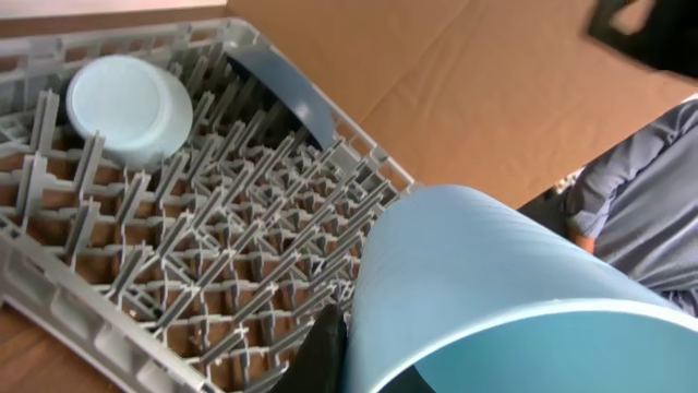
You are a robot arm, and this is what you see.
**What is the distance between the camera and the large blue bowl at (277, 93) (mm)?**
448 mm.

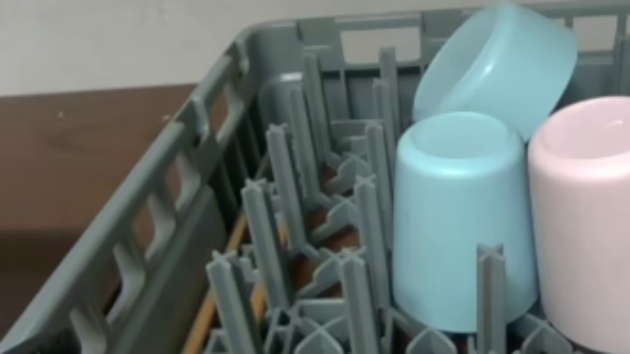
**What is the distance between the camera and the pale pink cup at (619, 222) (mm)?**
204 mm.

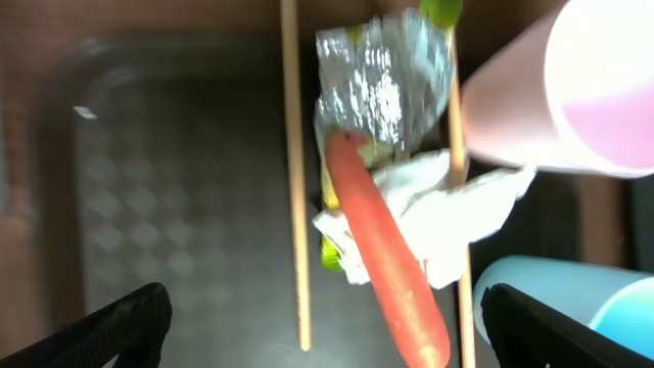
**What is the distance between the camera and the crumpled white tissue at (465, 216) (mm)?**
180 mm.

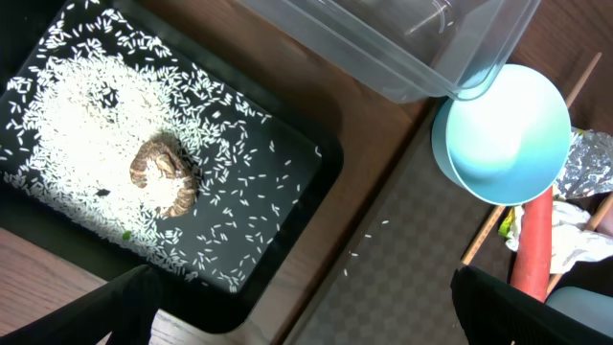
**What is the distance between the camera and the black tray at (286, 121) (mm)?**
278 mm.

